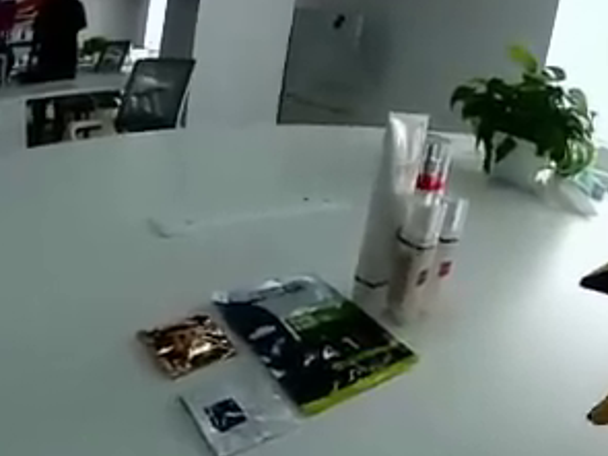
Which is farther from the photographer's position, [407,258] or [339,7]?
[339,7]

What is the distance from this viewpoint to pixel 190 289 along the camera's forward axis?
40.9cm

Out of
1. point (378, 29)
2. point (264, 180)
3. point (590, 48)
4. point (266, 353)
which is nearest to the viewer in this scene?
point (266, 353)

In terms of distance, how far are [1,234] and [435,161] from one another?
0.54 meters

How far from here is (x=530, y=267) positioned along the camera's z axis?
0.56 metres

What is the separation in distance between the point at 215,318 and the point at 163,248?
0.15m

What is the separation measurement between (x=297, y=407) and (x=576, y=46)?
2.69 metres

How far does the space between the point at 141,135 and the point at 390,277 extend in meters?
0.83

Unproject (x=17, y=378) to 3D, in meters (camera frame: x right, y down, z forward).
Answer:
(-0.225, 0.103, 0.268)

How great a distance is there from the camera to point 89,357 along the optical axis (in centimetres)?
30.3

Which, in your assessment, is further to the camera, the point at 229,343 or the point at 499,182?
the point at 499,182

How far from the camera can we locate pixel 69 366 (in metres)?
0.29

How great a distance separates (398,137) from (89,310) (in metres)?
0.31

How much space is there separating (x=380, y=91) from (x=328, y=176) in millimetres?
2596

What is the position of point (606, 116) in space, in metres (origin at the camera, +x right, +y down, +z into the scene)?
(1.683, -0.715, 1.994)

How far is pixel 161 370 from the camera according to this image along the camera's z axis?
11.92 inches

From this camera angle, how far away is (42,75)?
2811mm

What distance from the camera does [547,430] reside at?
0.28m

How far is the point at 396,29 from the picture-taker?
9.739 feet

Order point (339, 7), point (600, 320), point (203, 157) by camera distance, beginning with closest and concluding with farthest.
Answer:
point (600, 320) → point (203, 157) → point (339, 7)

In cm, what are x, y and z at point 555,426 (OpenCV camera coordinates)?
(20.2, 15.4, 28.0)

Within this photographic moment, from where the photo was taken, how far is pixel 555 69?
99.7 cm

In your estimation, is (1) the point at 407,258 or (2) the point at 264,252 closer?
(1) the point at 407,258
